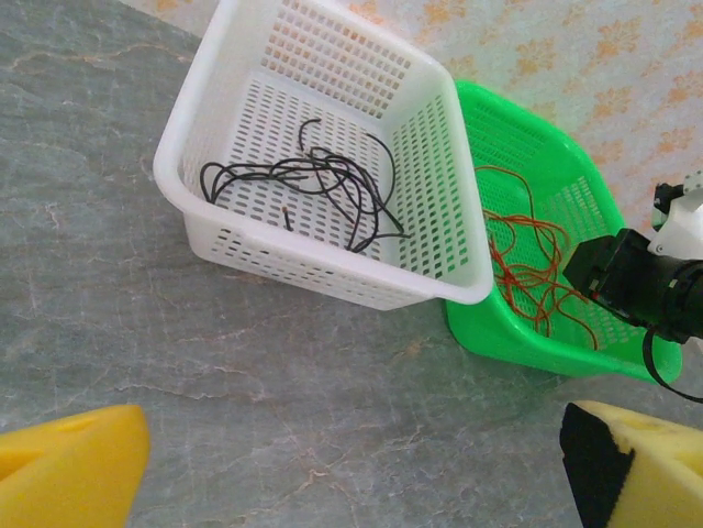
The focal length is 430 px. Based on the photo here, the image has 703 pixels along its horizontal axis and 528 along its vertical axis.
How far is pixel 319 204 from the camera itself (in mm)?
444

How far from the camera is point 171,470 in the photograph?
272mm

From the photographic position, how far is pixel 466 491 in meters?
0.360

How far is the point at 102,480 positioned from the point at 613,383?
59.5cm

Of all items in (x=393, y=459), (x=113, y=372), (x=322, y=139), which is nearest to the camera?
(x=113, y=372)

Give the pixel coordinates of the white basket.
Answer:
(320, 264)

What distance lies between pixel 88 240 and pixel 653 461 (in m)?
0.355

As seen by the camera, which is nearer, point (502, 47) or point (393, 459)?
point (393, 459)

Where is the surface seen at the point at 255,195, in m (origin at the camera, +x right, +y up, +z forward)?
(-0.087, 0.066, 0.412)

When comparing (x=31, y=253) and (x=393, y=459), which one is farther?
(x=393, y=459)

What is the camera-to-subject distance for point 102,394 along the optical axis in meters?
0.275

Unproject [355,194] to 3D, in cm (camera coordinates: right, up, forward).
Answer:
(1.0, 7.8, 47.7)

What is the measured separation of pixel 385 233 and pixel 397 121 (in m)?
0.177

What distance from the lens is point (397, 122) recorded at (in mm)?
553

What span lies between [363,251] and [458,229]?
99mm

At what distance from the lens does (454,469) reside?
365mm

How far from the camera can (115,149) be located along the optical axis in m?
0.374

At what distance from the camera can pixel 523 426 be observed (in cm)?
42.5
